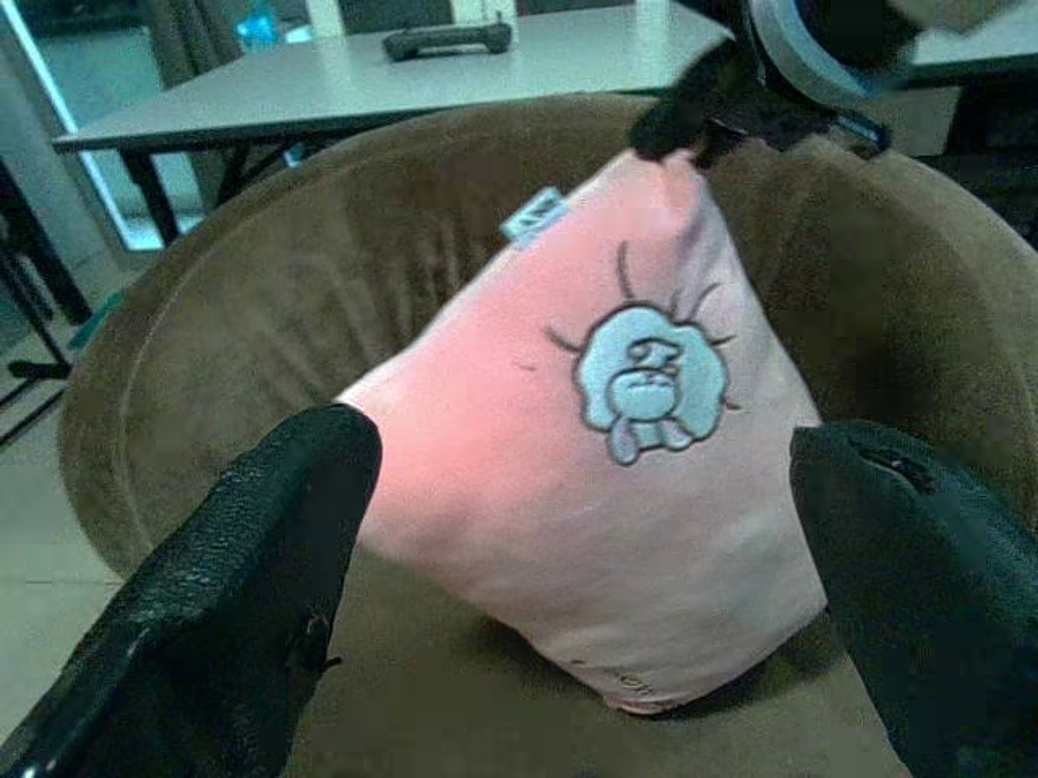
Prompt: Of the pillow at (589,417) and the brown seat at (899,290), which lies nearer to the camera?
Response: pillow

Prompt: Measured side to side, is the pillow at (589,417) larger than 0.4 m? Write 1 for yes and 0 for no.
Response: 0

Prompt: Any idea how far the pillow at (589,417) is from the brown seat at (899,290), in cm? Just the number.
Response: 32.7

